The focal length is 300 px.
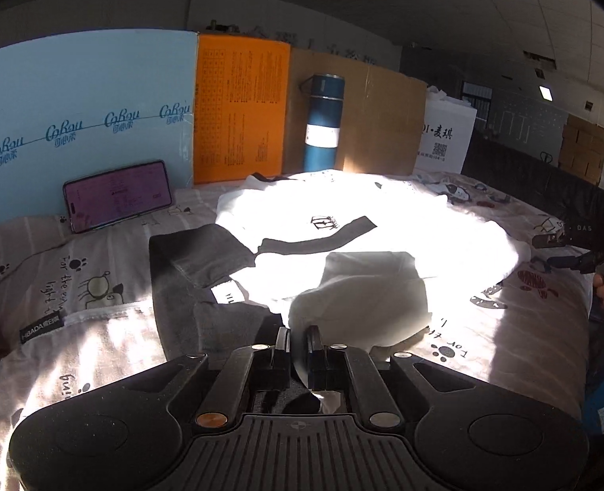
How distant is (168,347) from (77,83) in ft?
1.141

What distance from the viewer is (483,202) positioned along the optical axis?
0.603 m

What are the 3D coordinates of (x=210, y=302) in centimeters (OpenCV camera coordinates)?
(-6.8, 4.2, 21.0)

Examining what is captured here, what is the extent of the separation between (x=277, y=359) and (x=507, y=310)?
0.254 metres

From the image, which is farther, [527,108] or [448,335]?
[527,108]

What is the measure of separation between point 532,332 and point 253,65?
0.576 m

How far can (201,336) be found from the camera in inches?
7.13

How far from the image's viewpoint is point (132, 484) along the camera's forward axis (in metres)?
0.033

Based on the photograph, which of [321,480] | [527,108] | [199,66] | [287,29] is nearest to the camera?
[321,480]

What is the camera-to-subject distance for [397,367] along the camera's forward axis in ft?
0.277

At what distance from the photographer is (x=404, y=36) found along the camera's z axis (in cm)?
433.4

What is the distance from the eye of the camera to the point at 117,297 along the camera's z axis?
8.19 inches

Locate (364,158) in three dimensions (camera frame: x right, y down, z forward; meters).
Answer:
(0.154, -0.215, 0.696)

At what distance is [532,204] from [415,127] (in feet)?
4.055

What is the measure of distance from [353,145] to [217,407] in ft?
2.223

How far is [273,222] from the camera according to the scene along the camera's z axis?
33.5 centimetres

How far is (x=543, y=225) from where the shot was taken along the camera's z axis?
0.443 metres

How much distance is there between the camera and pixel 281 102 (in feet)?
1.740

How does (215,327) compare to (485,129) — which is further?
(485,129)

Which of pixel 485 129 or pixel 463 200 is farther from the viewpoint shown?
pixel 485 129

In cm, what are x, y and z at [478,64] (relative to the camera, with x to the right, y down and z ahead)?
(353.8, -369.8, 433.9)

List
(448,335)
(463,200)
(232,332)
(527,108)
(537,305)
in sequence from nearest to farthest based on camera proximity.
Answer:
(232,332) → (448,335) → (537,305) → (463,200) → (527,108)

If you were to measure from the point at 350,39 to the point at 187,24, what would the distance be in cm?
293.6
